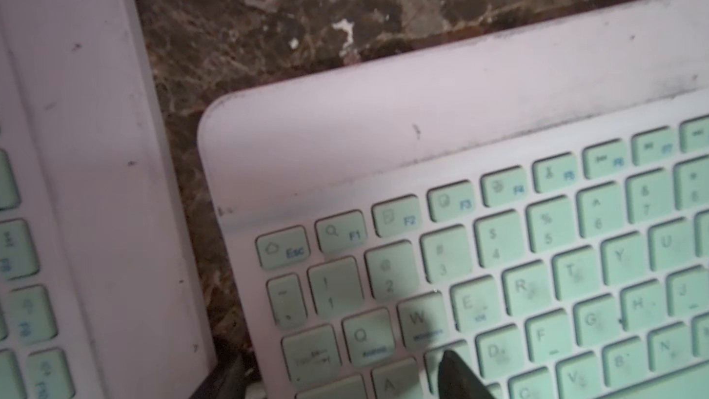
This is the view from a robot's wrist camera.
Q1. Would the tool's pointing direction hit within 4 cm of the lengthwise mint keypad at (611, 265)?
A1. No

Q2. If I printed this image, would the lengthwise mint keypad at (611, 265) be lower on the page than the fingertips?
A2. No

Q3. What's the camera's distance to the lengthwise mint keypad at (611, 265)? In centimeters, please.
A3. 10.3 cm

